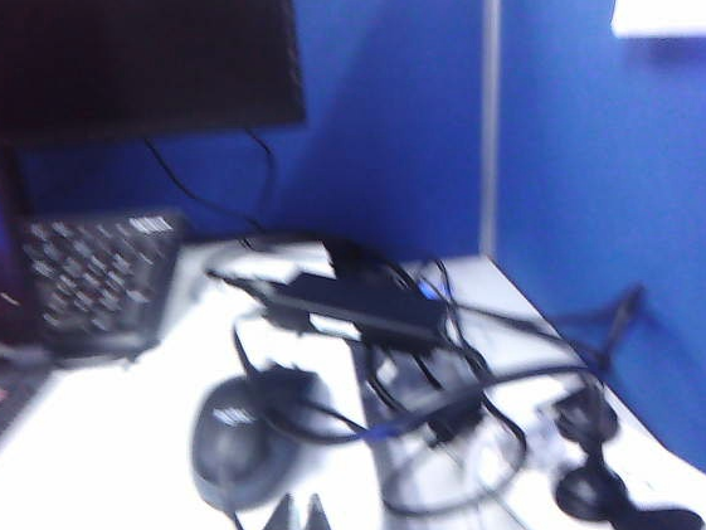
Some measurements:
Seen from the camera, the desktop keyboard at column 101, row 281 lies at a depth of 445 mm.
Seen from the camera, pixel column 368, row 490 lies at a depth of 268 mm.
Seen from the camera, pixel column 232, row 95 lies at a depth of 460 mm.
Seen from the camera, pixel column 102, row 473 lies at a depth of 294 mm.
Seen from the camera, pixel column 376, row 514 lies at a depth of 255 mm.
